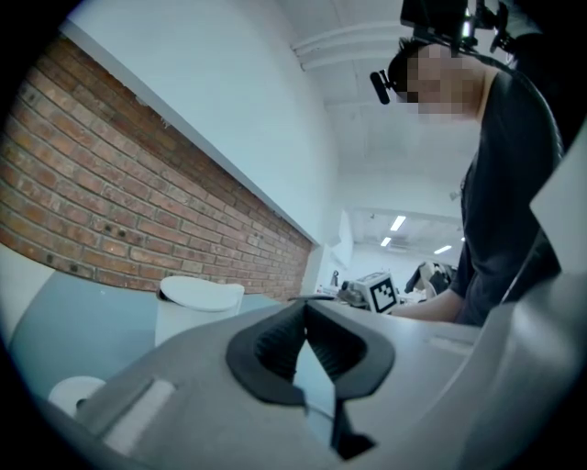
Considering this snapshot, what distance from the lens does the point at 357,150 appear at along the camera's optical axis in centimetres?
205.0

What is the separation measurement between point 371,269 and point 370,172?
4418mm

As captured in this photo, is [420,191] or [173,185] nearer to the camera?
[173,185]

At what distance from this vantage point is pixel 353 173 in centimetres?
218.8

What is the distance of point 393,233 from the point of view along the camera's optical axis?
4.443 metres

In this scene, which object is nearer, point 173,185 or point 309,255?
point 173,185

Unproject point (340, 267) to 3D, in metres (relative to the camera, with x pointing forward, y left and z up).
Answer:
(4.582, -1.469, -1.273)

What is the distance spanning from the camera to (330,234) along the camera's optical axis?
1.903 meters

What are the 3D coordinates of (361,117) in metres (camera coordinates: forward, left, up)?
(1.477, -0.871, 1.563)

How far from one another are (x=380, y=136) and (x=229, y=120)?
7.533ft

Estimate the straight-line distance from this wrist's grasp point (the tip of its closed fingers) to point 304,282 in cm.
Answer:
185.2

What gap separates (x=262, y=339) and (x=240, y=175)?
749mm

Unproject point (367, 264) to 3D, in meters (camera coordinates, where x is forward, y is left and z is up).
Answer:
(5.321, -2.874, -1.417)

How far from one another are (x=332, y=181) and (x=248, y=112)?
1.675 m

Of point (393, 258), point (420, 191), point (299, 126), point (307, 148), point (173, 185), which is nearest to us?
point (173, 185)

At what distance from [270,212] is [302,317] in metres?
1.017

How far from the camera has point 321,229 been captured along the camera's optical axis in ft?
6.034

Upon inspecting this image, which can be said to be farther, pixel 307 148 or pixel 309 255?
pixel 309 255

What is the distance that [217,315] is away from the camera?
16.7 centimetres

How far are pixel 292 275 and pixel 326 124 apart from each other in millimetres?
2013

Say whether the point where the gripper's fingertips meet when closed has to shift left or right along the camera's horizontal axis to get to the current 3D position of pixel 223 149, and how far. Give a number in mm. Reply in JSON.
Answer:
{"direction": "left", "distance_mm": 337}

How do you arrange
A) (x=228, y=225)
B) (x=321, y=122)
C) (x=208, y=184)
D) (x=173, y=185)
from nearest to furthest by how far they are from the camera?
(x=173, y=185) < (x=208, y=184) < (x=228, y=225) < (x=321, y=122)

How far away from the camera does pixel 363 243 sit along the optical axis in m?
5.644

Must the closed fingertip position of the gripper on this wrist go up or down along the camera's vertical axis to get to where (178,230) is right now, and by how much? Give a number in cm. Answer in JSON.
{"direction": "up", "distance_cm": 5.3}

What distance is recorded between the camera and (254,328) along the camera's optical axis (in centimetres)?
6.5

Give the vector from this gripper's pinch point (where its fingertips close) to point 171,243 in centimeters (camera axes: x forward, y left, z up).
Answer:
(36.8, 55.9, -0.3)

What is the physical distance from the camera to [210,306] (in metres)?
0.164
